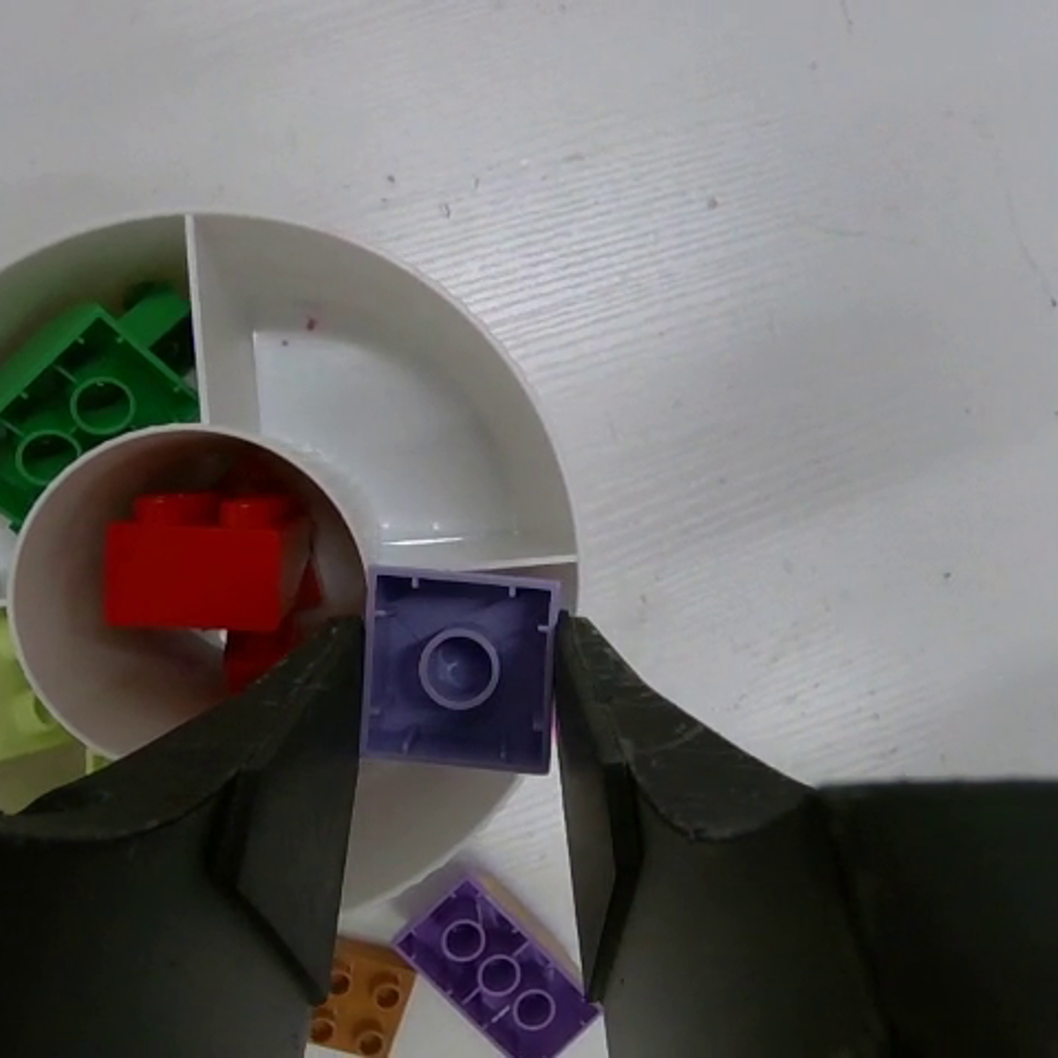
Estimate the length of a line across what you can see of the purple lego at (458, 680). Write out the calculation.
Actual span ≈ 3.1 cm
Edge pixels: (453, 763), (466, 574)
Apparent span = √((466 - 453)² + (763 - 574)²) = 189 px
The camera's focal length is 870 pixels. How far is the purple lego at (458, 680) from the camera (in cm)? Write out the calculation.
Depth = focal length · actual span / apparent span = 870 · 3.1 / 189 = 14.3 cm
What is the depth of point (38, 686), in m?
0.147
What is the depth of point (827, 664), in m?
0.290
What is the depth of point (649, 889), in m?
0.056
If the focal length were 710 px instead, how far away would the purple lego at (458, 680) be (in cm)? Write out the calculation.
Depth = focal length · actual span / apparent span = 710 · 3.1 / 189 = 11.6 cm
